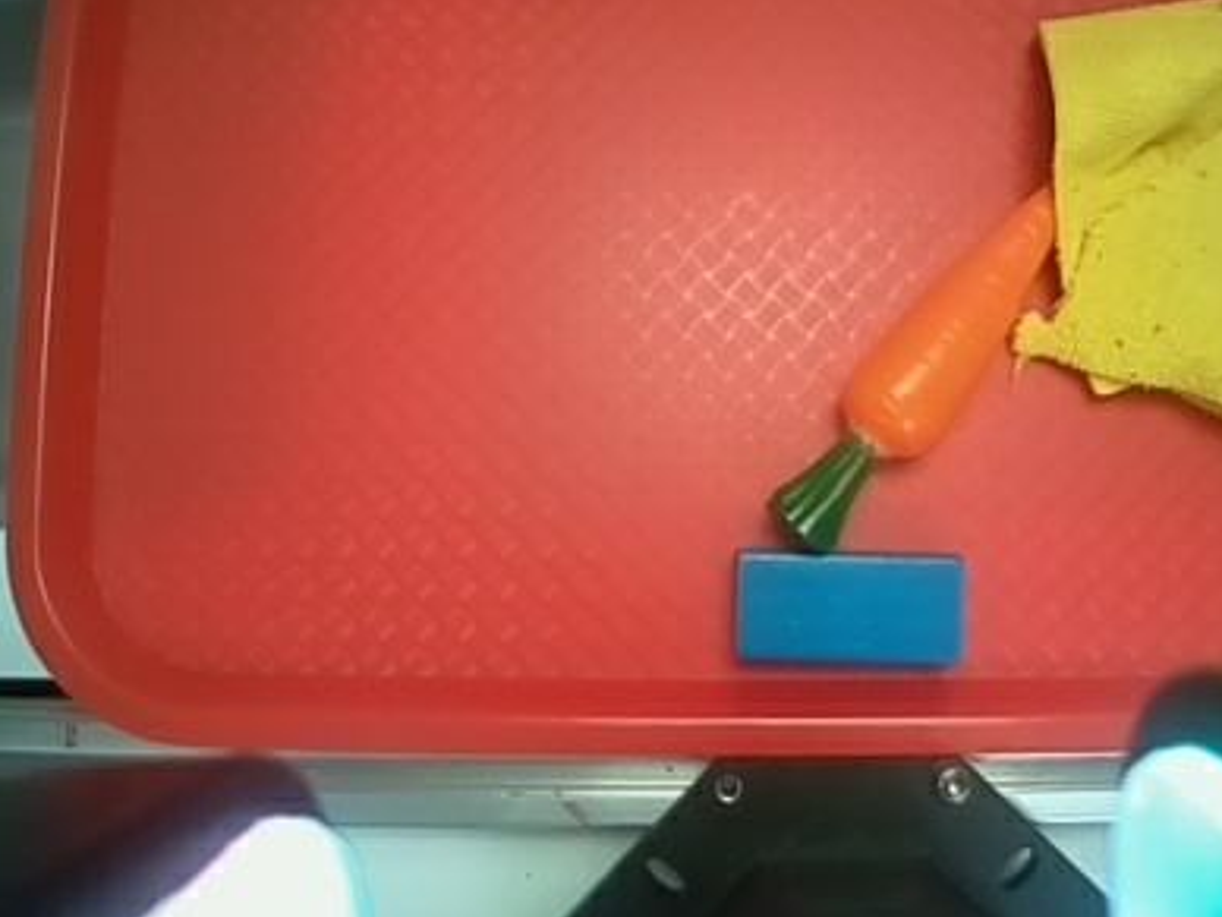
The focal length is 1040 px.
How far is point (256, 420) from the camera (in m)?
0.288
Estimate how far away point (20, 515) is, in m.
0.271
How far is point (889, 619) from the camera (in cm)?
27.6
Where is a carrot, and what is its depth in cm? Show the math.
Location: (911, 389)
Endpoints: (807, 542), (1045, 186)
Apparent size = sqrt((1045 - 807)^2 + (542 - 186)^2) = 428 px
Actual size: about 11.8 cm
Distance = focal length * actual size / apparent size = 1040 * 11.8 / 428 = 28.7 cm
